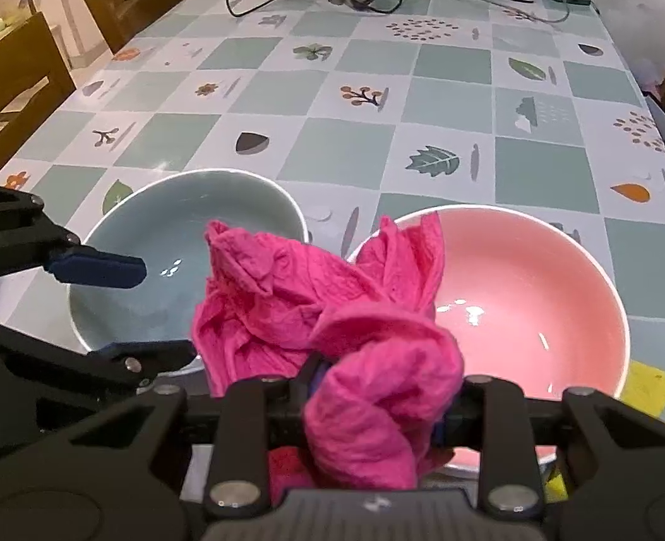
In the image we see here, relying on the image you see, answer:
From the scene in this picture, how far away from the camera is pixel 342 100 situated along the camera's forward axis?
1.645 feet

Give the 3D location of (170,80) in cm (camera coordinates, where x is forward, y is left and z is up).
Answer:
(57.8, 22.5, 25.4)

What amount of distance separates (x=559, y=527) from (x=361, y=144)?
0.43m

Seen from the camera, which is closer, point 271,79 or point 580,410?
point 580,410

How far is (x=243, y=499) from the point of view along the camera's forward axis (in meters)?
0.06

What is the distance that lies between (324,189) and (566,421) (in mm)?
353

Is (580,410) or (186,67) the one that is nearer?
(580,410)

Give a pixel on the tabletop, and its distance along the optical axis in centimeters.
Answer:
(445, 90), 50.3 centimeters

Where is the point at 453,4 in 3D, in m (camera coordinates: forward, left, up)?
(0.679, -0.195, 0.444)

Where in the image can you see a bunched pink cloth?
[331,304]

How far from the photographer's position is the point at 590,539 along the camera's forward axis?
0.04m

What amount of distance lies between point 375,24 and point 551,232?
514mm

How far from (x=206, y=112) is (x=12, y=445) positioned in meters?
0.47

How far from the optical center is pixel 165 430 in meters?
0.07

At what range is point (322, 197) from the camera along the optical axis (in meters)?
0.41

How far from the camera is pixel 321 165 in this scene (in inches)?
17.08

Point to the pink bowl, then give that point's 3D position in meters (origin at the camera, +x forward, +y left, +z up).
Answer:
(540, 285), at (0.271, -0.128, -0.010)

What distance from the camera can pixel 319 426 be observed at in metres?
0.09

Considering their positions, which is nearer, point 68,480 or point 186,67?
point 68,480

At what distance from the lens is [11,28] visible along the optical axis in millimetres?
2142
